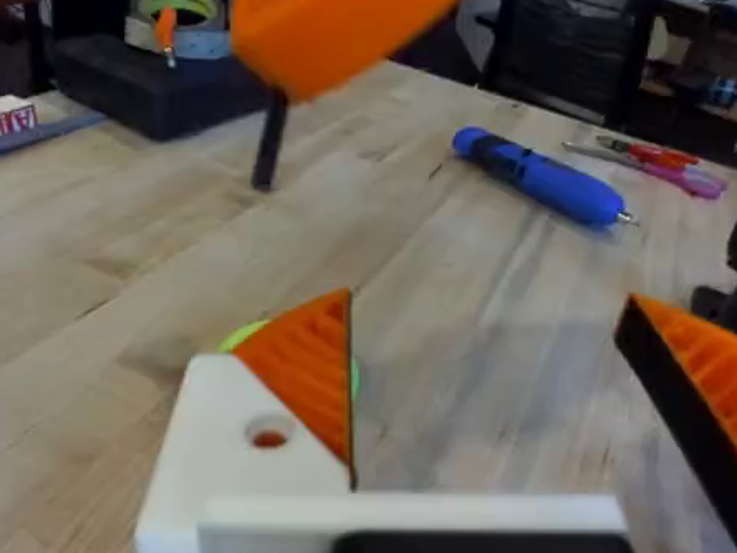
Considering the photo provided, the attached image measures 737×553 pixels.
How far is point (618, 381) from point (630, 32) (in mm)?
1445

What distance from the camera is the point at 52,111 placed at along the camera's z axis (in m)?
0.634

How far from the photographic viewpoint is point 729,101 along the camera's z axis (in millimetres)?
1810

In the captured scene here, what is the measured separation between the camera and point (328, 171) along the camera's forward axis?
63.7 cm

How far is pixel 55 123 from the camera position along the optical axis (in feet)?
1.986

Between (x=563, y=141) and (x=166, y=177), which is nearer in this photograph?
(x=166, y=177)

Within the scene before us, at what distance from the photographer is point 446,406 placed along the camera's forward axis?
1.285 feet

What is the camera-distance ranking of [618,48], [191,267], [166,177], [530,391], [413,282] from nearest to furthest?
1. [530,391]
2. [191,267]
3. [413,282]
4. [166,177]
5. [618,48]

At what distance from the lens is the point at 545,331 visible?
47.7cm

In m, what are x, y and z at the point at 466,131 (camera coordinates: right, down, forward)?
(0.114, -0.170, 0.712)

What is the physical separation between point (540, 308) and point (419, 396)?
0.161 metres

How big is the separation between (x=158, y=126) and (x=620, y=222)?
0.499m

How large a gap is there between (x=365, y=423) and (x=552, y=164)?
0.403 m

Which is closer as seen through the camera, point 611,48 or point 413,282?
point 413,282

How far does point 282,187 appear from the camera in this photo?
589 millimetres

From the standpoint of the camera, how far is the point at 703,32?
187.3cm

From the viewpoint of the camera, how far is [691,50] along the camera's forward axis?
1.912 metres

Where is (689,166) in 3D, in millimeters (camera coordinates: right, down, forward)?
(424, -146, 816)

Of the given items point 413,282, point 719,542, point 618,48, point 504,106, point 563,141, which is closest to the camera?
point 719,542

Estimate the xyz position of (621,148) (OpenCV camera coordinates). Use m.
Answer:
(0.345, -0.175, 0.838)

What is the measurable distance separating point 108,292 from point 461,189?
38.5 cm

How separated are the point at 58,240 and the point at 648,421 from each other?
0.448m

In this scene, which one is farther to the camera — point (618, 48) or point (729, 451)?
point (618, 48)
